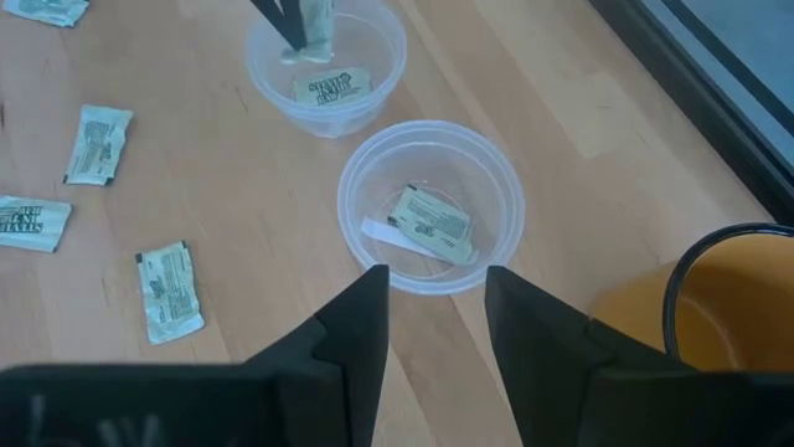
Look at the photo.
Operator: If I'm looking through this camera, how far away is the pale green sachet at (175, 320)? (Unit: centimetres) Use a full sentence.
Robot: The estimated depth of the pale green sachet at (175, 320) from the camera is 24.4 centimetres.
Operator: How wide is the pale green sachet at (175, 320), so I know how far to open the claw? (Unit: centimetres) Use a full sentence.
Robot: A grasp on the pale green sachet at (175, 320) requires a jaw opening of about 3.2 centimetres.
